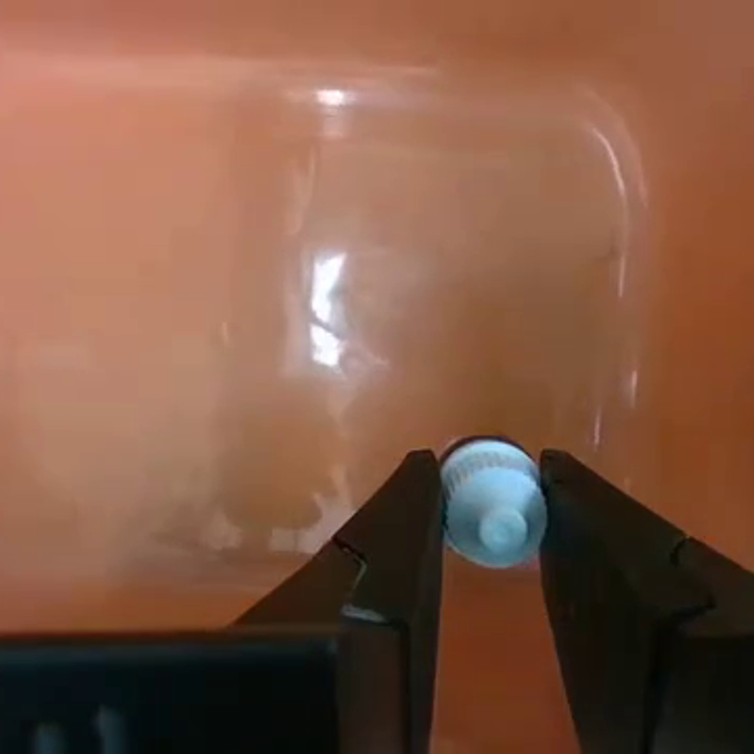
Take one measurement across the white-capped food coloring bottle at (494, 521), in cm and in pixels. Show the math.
Actual size ≈ 2.0 cm
Edges: (489, 437), (498, 569)
Apparent size = √((498 - 489)² + (569 - 437)²) = 132 px
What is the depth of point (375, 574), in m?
0.068
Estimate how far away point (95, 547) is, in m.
0.148
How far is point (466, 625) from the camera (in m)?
0.139
